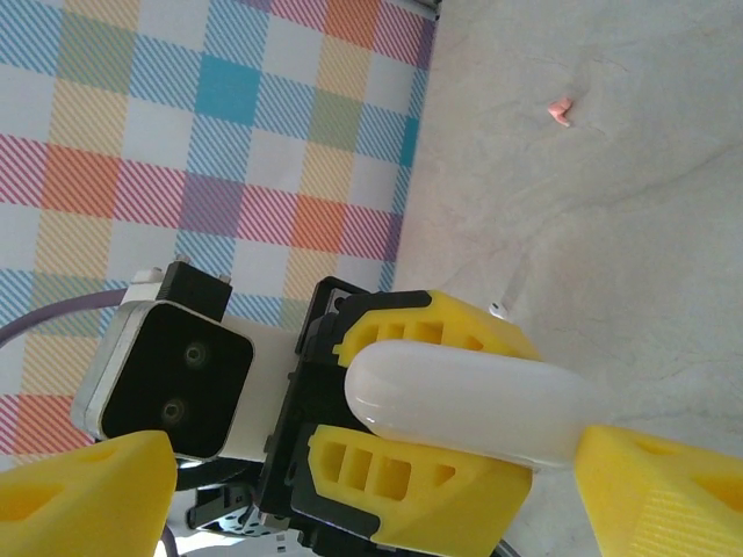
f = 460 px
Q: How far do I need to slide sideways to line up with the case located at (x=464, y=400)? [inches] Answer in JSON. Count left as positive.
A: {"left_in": -0.7}
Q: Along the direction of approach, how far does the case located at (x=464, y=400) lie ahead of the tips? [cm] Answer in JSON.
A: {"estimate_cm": 0.6}
